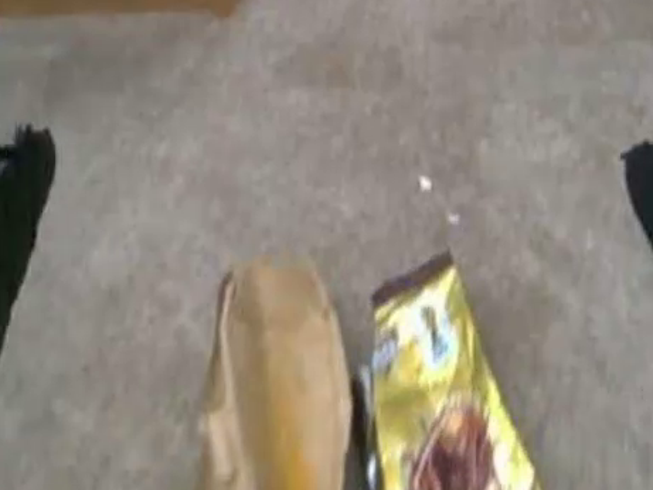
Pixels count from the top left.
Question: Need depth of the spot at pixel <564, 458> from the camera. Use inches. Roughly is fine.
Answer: 13

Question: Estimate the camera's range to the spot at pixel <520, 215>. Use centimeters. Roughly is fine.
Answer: 43

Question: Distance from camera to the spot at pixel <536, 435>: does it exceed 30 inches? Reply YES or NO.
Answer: NO

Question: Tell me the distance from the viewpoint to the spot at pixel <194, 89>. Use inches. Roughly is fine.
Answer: 24

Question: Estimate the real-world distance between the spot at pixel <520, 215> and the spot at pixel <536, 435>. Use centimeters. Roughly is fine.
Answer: 12

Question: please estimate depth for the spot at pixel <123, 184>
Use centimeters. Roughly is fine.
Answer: 56

